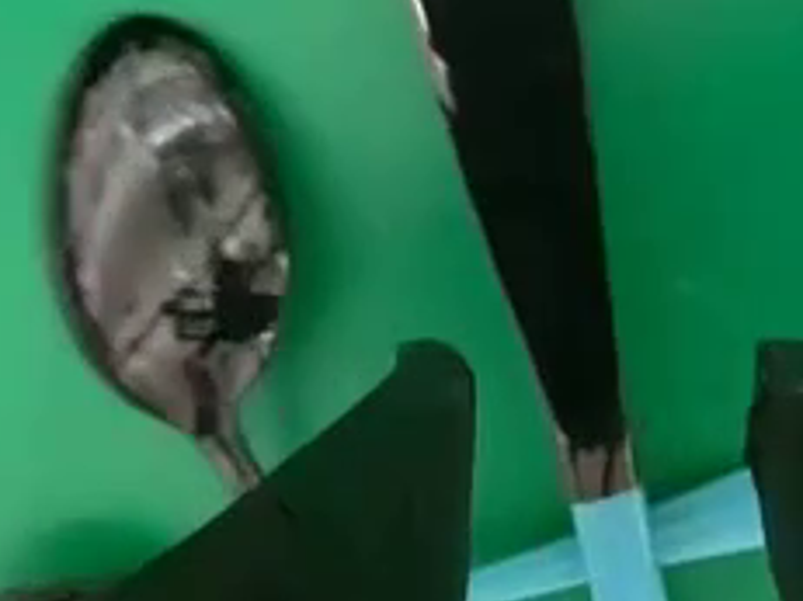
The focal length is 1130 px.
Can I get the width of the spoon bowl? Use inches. 1.2
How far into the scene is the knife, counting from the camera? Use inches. 5.4
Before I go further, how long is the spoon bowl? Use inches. 2.0
